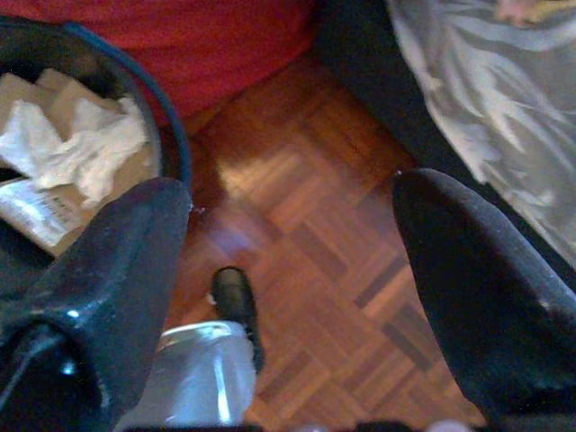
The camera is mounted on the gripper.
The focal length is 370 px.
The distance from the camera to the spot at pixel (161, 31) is 0.40 meters.
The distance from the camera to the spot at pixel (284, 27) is 0.55 meters.
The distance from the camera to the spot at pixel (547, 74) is 0.32 meters.
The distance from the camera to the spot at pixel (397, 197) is 0.10 meters.
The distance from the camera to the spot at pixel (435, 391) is 0.66 meters.
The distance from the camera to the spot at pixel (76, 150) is 0.48 meters.
